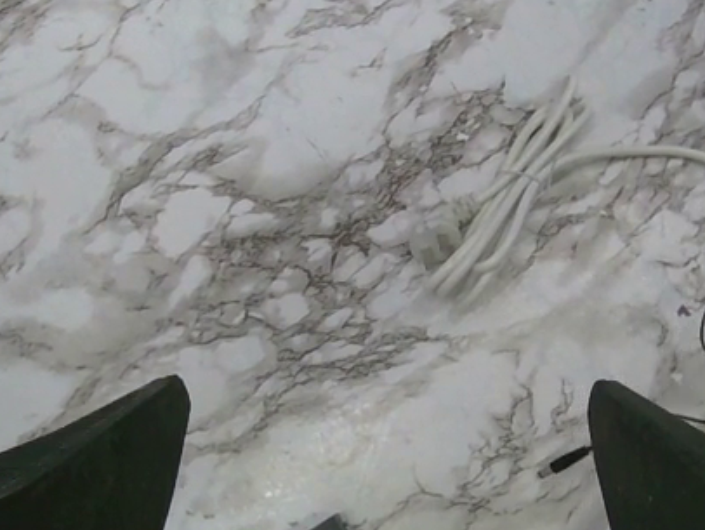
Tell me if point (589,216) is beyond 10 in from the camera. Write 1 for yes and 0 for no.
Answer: 1
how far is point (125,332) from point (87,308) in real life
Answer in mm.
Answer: Straight line: 32 mm.
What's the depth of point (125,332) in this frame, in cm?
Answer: I'd estimate 47.3 cm.
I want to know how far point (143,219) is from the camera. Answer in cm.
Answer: I'd say 49.5 cm.
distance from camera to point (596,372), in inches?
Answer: 17.3 in from the camera.
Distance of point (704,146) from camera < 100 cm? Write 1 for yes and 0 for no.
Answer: 1
